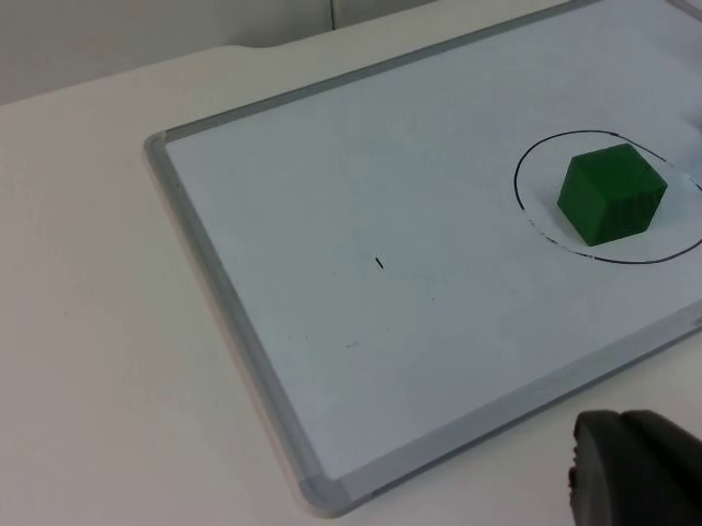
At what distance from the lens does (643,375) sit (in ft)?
1.448

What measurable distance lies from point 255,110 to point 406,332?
0.293 metres

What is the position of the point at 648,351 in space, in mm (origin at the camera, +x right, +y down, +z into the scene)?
(195, 51, 451)

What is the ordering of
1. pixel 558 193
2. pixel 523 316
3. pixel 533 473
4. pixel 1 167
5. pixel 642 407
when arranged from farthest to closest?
1. pixel 1 167
2. pixel 558 193
3. pixel 523 316
4. pixel 642 407
5. pixel 533 473

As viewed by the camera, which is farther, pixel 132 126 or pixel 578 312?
pixel 132 126

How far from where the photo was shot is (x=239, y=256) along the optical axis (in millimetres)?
519

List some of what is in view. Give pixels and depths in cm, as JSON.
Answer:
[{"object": "desk", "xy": [100, 330], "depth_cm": 48.0}]

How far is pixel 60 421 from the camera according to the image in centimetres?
43.3

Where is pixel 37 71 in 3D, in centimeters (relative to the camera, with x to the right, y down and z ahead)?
(-31.0, -19.9, 66.4)

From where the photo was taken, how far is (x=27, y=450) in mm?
420

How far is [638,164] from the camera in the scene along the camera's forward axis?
493 mm

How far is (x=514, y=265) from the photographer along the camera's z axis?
1.645 ft

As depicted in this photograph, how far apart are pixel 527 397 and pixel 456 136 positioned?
26.6 centimetres

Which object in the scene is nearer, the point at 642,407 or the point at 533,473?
the point at 533,473

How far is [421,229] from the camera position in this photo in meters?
0.530

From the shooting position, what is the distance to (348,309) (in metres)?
0.481

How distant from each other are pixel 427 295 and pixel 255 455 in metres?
0.166

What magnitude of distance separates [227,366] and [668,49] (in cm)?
54.0
